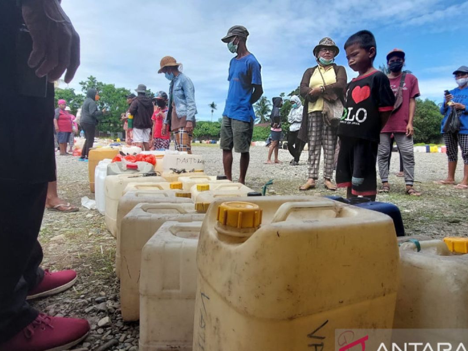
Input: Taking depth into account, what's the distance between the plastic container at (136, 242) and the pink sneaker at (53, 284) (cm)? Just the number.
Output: 40
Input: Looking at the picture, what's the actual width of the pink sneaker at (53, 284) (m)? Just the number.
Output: 0.09
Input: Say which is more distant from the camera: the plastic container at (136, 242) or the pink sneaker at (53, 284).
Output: pink sneaker
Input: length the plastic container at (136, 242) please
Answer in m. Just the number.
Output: 0.34
